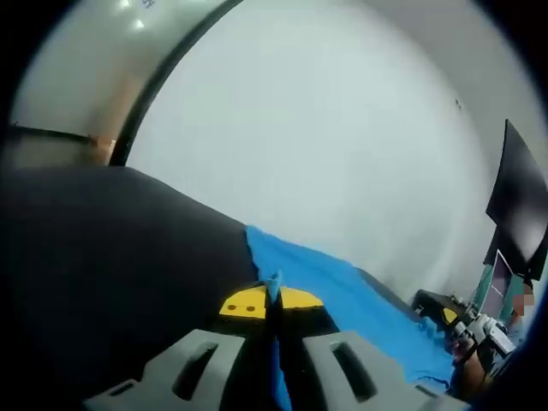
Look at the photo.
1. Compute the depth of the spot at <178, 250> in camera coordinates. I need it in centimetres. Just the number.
26.7
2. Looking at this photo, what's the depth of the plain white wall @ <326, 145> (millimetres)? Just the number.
667
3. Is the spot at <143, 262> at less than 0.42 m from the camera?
Yes
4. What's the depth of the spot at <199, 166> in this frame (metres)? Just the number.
0.612
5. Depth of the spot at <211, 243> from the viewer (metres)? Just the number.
0.365
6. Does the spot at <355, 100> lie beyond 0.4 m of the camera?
Yes
